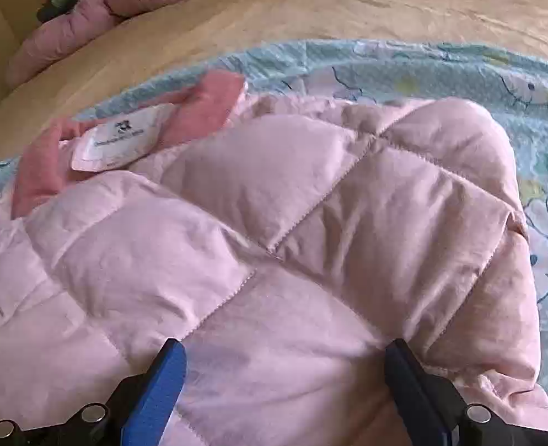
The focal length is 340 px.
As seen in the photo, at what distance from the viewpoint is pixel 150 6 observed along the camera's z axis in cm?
94.5

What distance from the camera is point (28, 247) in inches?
6.23

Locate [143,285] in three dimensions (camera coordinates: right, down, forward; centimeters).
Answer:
(-5.2, 2.4, 12.7)

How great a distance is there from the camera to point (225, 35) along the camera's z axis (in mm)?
462

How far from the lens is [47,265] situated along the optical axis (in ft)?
0.476

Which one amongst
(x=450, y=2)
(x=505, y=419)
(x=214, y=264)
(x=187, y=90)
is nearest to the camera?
(x=505, y=419)

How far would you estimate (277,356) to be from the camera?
10.3cm

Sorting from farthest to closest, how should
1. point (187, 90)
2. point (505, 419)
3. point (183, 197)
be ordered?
point (187, 90) → point (183, 197) → point (505, 419)

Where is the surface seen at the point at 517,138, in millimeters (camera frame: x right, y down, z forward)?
(180, -69, 200)

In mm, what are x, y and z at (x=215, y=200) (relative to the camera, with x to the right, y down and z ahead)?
(-25, -10, 144)

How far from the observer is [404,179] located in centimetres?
12.5

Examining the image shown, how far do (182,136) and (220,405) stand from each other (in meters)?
0.169

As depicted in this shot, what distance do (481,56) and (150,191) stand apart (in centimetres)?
33.4

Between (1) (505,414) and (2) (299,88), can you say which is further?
(2) (299,88)

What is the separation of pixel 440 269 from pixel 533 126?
0.666 ft

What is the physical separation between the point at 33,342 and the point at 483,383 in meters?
0.175

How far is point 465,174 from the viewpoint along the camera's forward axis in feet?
0.392

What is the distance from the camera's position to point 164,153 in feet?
0.579

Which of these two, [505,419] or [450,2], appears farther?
[450,2]

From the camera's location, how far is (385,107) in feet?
0.519

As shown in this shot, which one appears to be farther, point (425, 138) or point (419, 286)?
point (425, 138)

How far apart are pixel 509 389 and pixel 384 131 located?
117 mm

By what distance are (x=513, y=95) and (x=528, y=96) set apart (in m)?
0.016
